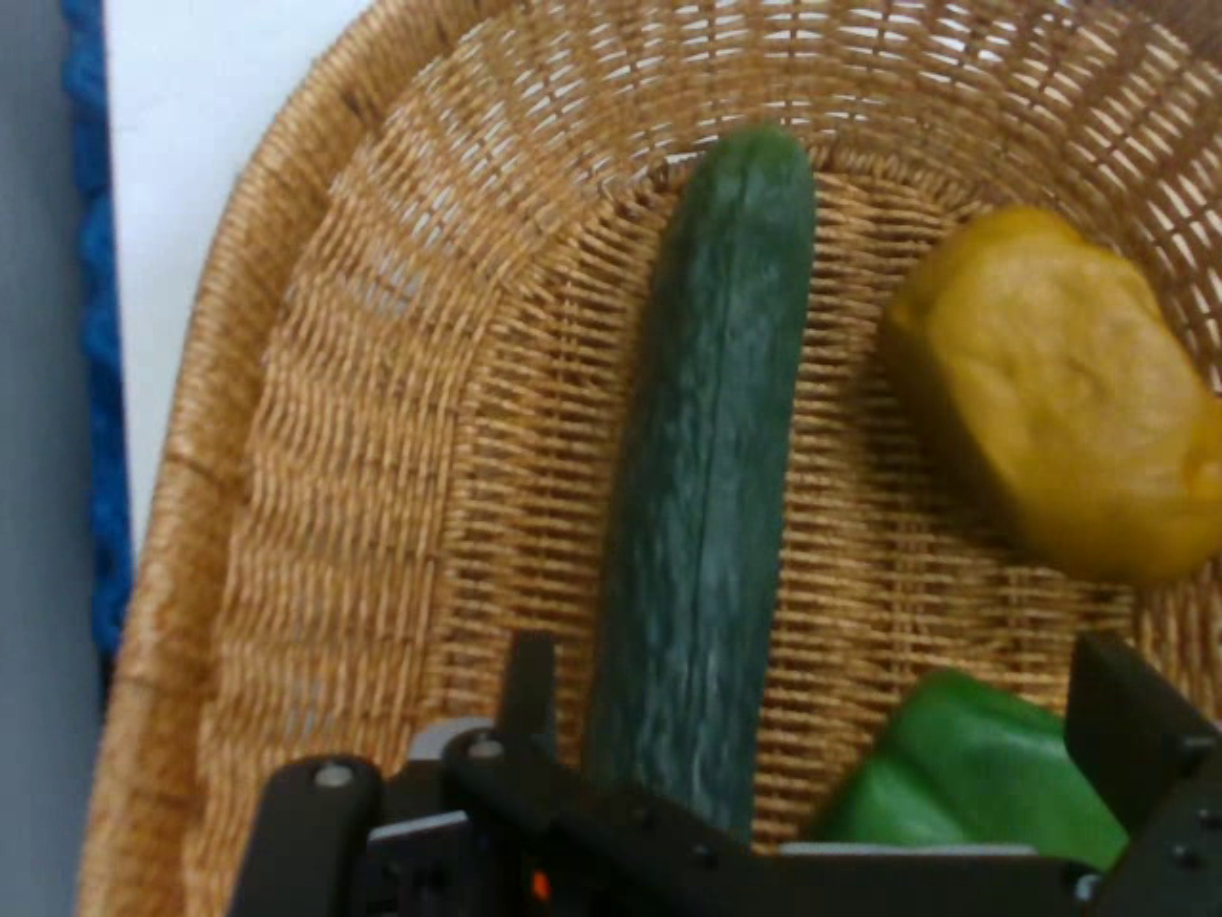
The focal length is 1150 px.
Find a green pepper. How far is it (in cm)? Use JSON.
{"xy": [980, 768], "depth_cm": 21.8}
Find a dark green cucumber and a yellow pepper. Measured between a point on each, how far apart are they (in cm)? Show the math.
Dark green cucumber: pixel (705, 478), depth: about 24.6 cm
Yellow pepper: pixel (1054, 400), depth: about 24.7 cm
Offset in the image plane: about 7.6 cm
Depth offset = 24.7 - 24.6 = 0.1 cm
Straight-line distance = sqrt(offset in the image plane^2 + depth offset^2) = sqrt(7.6^2 + 0.1^2) = 7.6 cm
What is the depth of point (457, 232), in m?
0.313
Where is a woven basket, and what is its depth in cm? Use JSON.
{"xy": [323, 404], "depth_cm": 28.8}
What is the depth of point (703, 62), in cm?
31.8
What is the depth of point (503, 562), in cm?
30.1
